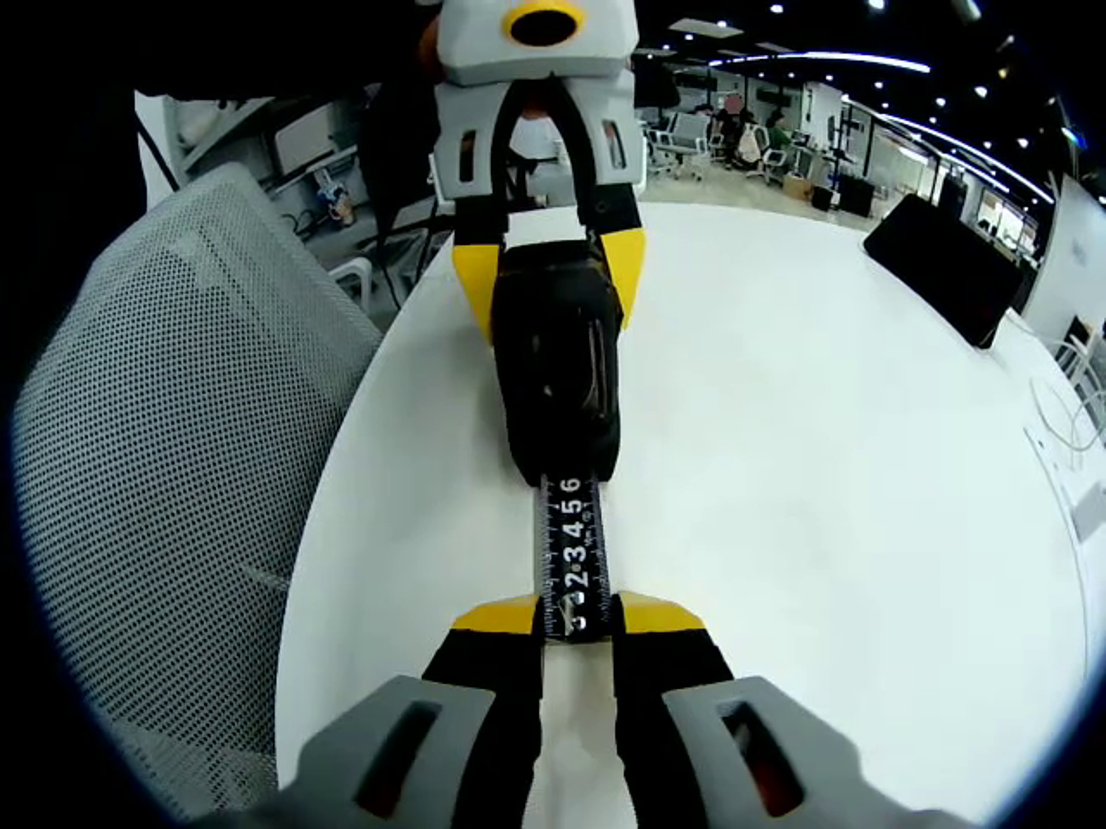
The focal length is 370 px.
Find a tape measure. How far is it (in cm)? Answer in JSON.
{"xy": [571, 534], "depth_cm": 13.3}
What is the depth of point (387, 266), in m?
1.079
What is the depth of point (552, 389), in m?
0.123
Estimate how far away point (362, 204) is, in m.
0.887
